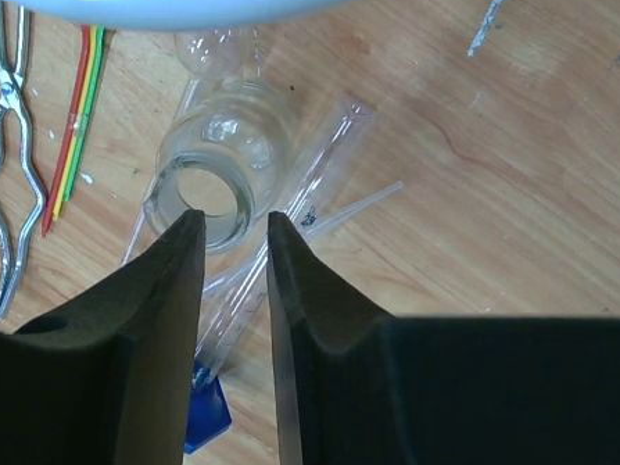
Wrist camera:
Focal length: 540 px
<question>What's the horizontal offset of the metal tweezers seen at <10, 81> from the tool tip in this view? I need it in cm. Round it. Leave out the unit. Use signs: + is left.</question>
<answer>+11</answer>
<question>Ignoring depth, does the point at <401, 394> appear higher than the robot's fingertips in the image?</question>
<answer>no</answer>
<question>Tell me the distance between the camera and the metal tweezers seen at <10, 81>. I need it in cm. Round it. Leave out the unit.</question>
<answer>24</answer>
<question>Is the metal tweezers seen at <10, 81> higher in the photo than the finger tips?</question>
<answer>yes</answer>
